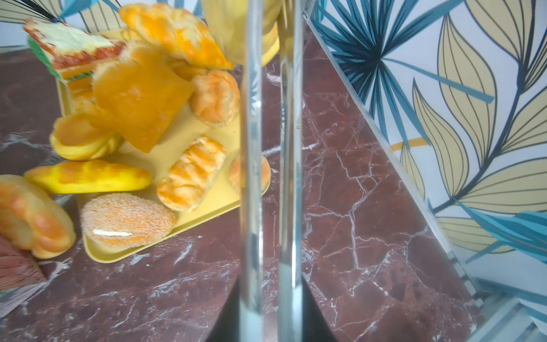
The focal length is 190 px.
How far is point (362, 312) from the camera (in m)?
0.291
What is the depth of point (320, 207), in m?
0.331
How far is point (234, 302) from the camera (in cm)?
6.9
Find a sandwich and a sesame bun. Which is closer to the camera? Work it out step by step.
Sandwich: at (68, 50), depth ≈ 27.6 cm
Sesame bun: at (124, 219), depth ≈ 23.4 cm
Depths: 23.4 < 27.6
Answer: sesame bun
